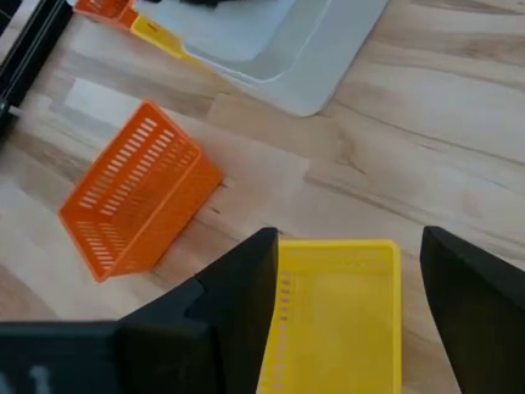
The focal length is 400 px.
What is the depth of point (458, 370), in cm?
8.5
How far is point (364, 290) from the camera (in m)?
0.315
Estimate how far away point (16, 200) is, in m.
0.551
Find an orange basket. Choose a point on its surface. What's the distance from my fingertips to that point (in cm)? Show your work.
Where the fingertips would meet: at (352, 246), depth: about 10.9 cm
Orange basket: at (151, 181), depth: about 45.2 cm
Forward = object depth - fingertip depth = 45.2 - 10.9 = 34.3 cm
Right of the fingertips: about -19.4 cm
Down from the fingertips: about -1.6 cm
Distance = sqrt(forward^2 + right^2 + down^2) = sqrt(34.3^2 + (-19.4)^2 + (-1.6)^2) = 39.4 cm
